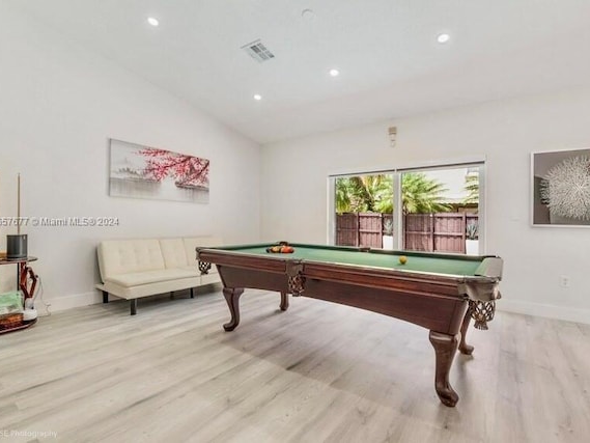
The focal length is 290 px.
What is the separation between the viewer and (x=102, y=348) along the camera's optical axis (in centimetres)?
261

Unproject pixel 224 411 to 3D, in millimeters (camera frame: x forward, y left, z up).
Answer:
(1739, 411, -1119)

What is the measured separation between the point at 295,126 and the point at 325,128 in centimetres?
54

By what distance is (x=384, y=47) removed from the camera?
3.03 m

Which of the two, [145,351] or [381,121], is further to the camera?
[381,121]

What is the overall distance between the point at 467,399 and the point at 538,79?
345cm

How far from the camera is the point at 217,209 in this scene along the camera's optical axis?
5296mm

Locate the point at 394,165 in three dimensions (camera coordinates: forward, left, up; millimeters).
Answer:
(4377, -1533, 858)

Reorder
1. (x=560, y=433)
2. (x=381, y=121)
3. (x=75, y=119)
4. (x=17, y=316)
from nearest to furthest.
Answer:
(x=560, y=433), (x=17, y=316), (x=75, y=119), (x=381, y=121)

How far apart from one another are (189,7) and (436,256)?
3.42m

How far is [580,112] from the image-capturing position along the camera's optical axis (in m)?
3.12

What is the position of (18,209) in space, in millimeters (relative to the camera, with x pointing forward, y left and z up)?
(3290, 2971, 135)

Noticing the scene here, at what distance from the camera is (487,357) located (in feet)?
7.70

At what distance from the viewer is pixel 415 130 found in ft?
13.7

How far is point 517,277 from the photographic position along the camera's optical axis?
3473mm

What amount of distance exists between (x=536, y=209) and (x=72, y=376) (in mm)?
4798

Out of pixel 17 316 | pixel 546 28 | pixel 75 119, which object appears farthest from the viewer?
pixel 75 119

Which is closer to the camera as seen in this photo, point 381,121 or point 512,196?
point 512,196

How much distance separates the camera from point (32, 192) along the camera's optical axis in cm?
346

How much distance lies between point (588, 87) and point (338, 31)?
2.86 metres

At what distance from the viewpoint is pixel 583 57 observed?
9.14ft

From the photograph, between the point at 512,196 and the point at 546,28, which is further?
the point at 512,196

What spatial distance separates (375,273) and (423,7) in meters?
2.43
